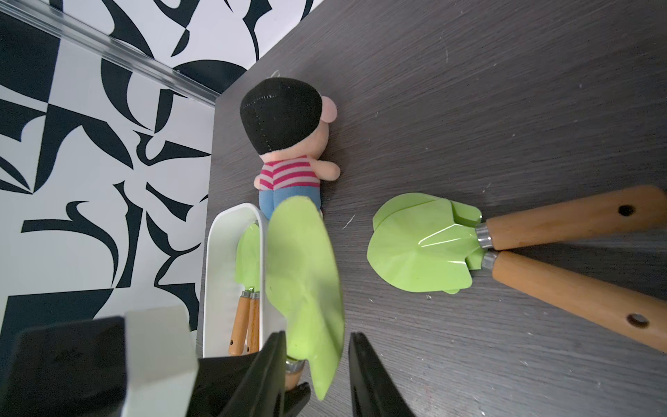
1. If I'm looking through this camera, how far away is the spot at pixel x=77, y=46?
48.8 cm.
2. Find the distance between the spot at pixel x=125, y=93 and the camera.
54.3 cm.
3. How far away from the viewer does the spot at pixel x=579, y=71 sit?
16.6 cm.
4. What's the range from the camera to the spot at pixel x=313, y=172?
28.6 cm.
